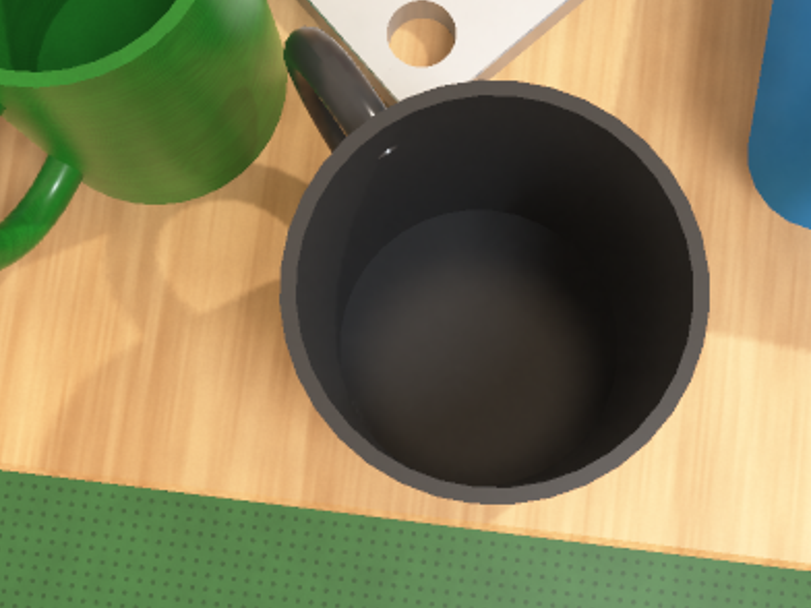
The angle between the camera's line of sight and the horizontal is 81°.
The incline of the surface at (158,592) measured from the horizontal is 0°.
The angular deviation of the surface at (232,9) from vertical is 0°.
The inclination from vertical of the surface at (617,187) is 0°.
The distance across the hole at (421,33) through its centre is 0.7 inches.
